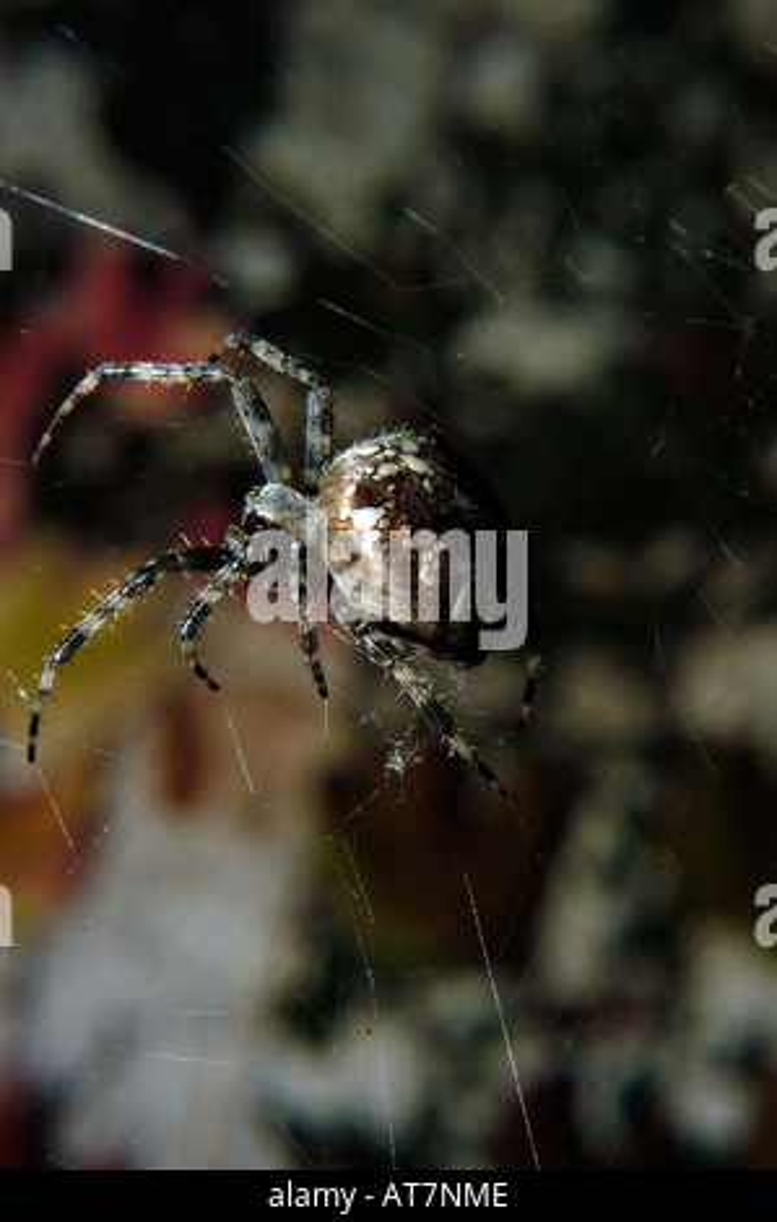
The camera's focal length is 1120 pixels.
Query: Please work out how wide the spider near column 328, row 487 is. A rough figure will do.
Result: Approximately 1 in
